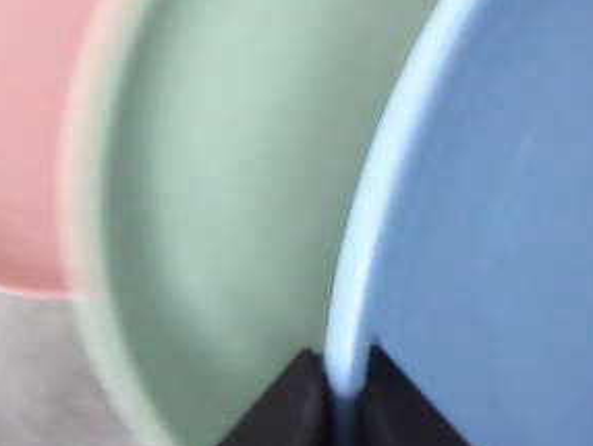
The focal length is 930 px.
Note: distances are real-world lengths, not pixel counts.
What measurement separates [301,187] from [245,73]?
0.119 ft

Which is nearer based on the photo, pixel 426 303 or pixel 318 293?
pixel 426 303

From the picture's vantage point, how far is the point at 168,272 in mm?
230

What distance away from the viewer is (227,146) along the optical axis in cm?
23.8

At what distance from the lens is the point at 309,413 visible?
4.09 inches

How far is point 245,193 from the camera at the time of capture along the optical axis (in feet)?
0.800

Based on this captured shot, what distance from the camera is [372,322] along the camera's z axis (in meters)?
0.113

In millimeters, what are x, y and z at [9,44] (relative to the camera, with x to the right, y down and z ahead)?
(-113, -70, 369)

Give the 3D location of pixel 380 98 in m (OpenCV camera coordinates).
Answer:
(0.024, -0.035, 0.263)

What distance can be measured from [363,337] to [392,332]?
0.076 ft

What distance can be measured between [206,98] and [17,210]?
17.6 centimetres

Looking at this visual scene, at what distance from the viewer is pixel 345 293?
0.111 meters

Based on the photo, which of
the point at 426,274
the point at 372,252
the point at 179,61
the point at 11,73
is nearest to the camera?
the point at 372,252

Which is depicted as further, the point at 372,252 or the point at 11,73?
the point at 11,73

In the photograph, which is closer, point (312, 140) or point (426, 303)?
point (426, 303)

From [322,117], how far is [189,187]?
0.146 ft

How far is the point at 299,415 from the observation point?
0.103 meters

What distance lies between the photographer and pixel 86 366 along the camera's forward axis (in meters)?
0.474

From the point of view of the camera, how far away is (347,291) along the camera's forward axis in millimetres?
111

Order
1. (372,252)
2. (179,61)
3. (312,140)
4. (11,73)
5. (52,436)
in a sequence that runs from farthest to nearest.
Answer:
(52,436) > (11,73) > (312,140) > (179,61) > (372,252)

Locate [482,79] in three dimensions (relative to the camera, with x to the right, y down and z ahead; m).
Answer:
(0.027, -0.021, 0.135)

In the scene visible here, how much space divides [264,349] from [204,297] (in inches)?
1.00

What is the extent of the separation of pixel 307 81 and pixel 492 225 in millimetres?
113
